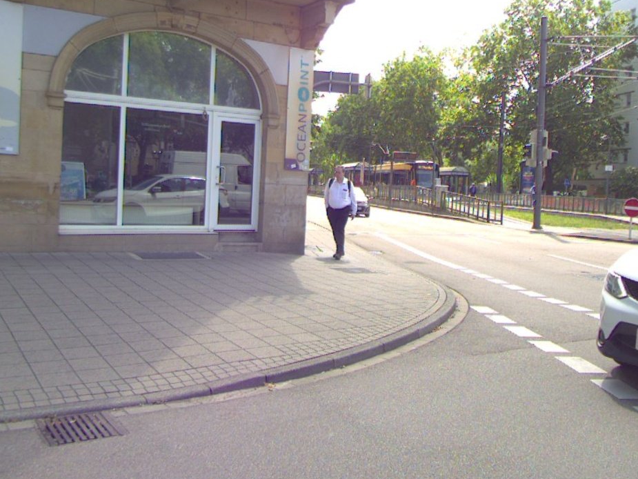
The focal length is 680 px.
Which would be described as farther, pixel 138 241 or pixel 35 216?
pixel 138 241

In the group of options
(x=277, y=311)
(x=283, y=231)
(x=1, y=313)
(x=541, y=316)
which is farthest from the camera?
(x=283, y=231)

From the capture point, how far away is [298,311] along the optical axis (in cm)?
743

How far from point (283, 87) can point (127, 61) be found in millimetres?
2915

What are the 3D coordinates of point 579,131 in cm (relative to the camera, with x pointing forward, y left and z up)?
(6879, -2600, 1045)

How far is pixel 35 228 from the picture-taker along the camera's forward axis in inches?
410

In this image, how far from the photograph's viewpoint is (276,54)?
40.7ft

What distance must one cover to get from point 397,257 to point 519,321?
700 cm

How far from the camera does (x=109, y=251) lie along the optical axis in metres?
10.5

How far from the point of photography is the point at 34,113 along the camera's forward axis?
10.2 m

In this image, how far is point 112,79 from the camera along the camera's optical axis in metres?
11.2

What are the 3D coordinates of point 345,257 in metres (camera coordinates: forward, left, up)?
(12.81, -0.47, -0.32)

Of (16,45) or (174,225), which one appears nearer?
(16,45)

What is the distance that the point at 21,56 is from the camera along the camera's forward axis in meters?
10.0

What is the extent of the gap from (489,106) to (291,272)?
2624 inches

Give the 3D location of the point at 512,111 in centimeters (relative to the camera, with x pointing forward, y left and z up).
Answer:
(6944, -1967, 1257)

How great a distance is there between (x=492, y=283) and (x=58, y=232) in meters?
7.05

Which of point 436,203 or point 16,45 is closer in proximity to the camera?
point 16,45

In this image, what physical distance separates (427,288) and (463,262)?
4.87 meters

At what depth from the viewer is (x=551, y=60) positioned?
64.5 m

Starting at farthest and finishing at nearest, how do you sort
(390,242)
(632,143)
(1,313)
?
1. (632,143)
2. (390,242)
3. (1,313)

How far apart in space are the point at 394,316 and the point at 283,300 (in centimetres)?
133

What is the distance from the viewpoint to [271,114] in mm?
12406
